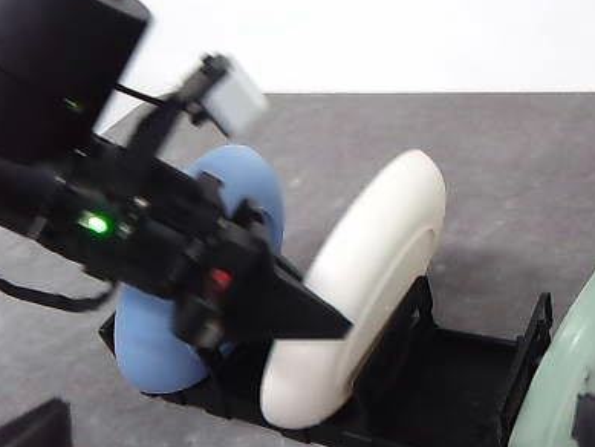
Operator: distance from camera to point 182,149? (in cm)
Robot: About 95.8 cm.
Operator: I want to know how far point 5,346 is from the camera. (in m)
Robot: About 0.724 m.
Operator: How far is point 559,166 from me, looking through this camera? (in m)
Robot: About 0.660 m.
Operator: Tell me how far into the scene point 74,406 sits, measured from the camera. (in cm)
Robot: About 61.5 cm.
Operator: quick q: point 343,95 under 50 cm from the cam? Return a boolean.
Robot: False
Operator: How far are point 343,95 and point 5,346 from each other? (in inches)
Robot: About 20.3 in.
